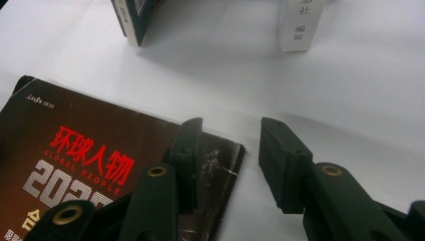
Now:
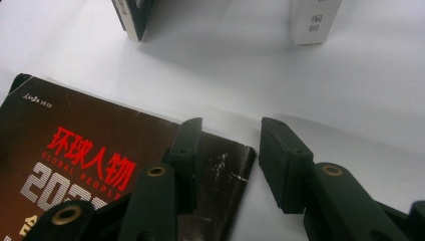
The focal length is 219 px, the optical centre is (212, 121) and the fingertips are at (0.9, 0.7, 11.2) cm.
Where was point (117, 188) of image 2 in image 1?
[117, 183]
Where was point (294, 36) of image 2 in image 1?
[281, 44]
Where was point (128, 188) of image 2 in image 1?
[128, 185]
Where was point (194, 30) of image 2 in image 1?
[191, 37]
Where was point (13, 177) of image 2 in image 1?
[16, 174]
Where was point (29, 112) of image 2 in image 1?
[32, 113]
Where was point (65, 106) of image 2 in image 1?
[67, 107]
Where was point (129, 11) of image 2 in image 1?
[130, 19]
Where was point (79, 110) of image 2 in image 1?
[81, 111]
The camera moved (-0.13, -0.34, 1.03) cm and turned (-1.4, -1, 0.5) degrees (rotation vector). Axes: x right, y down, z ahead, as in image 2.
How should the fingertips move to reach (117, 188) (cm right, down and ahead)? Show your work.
Match in image 1: (117, 183)
Lens distortion: small
With the camera's turn undone = (117, 183) rotated by (1.4, 1, -0.5) degrees = (123, 178)
Parallax in y = 178 - 188 = -10 px
Pixels from centre = 178 - 121 = 57 px
Depth = (focal length * move down - pixels from centre * move ahead) / parallax = (219 * (-0.34) - 57 * 1.03) / (-10) = (-74.46 - 58.71) / (-10) = -133.17 / (-10) = 13.3 cm
Right of the camera = (x - centre x) * depth / focal length = (117 - 212) * 13.3 / 219 = -5.8 cm
Down from the camera = (y - centre y) * depth / focal length = (188 - 121) * 13.3 / 219 = 4.1 cm
Offset = (right, down, depth) - fingertips = (-5.8, 4.1, 13.3) - (0.9, 0.7, 11.2) = (-6.7, 3.4, 2.1) cm
Between the fingers? no
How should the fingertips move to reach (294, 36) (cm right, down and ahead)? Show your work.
Match in image 1: (281, 44)
Lens distortion: small
With the camera's turn undone = (281, 44) rotated by (1.4, 1, -0.5) degrees = (285, 37)
Parallax in x = 285 - 294 = -9 px, too small to triangulate
Depth ≈ 12.0 cm
Right of the camera = (x - centre x) * depth / focal length = (294 - 212) * 12.0 / 219 = 4.5 cm
Down from the camera = (y - centre y) * depth / focal length = (36 - 121) * 12.0 / 219 = -4.7 cm
Offset = (right, down, depth) - fingertips = (4.5, -4.7, 12.0) - (0.9, 0.7, 11.2) = (3.6, -5.4, 0.8) cm
Between the fingers? no
